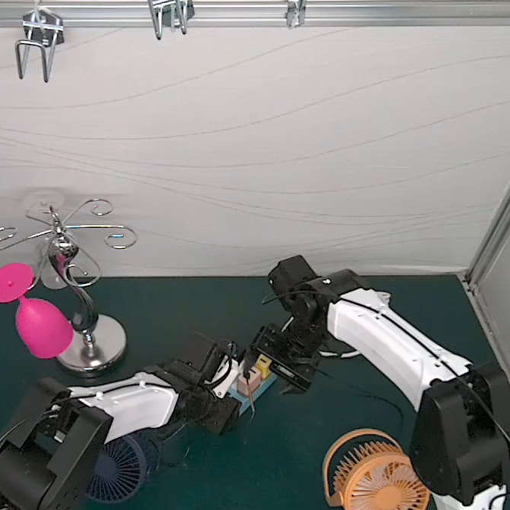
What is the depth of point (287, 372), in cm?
86.1
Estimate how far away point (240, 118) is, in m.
1.00
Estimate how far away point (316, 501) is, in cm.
91.6
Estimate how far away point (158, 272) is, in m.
1.24
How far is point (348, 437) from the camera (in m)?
0.90
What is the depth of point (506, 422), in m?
0.58
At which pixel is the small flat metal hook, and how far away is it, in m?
(297, 7), 0.803 m
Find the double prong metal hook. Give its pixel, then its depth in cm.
(44, 28), 80.3 cm
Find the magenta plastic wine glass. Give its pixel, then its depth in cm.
(44, 332), 93.5 cm
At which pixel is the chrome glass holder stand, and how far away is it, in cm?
(97, 342), 111.9 cm
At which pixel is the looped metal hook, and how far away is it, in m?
(171, 6), 0.782 m
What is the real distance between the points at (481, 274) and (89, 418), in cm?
104.6
